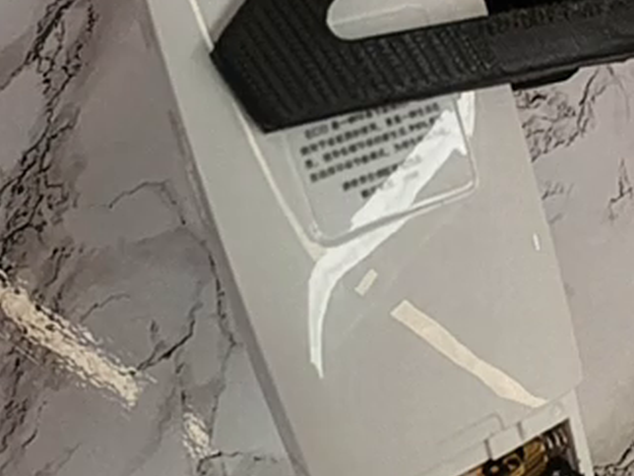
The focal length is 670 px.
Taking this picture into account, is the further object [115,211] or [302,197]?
[115,211]

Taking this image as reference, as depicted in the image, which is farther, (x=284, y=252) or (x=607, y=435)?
(x=607, y=435)

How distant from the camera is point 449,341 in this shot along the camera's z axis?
0.339ft

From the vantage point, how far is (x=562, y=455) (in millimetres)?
115

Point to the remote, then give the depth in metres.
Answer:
[367,264], 0.098 metres

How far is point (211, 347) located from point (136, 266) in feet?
0.128

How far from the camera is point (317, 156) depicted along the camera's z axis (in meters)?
0.095

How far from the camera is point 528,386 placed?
0.109 m

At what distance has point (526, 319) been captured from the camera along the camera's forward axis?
10.8 cm

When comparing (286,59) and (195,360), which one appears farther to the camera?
(195,360)

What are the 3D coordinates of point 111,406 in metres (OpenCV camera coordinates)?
(-0.071, 0.057, 0.217)

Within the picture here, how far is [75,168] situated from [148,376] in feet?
0.264

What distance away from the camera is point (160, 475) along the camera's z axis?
21.5 cm

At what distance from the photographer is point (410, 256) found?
10.0 centimetres

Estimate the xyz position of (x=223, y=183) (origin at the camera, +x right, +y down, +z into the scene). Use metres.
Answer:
(-0.013, -0.007, 0.092)

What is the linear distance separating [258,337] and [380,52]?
0.044 meters

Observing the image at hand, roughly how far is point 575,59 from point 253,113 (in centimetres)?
4.9

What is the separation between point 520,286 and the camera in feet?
0.352
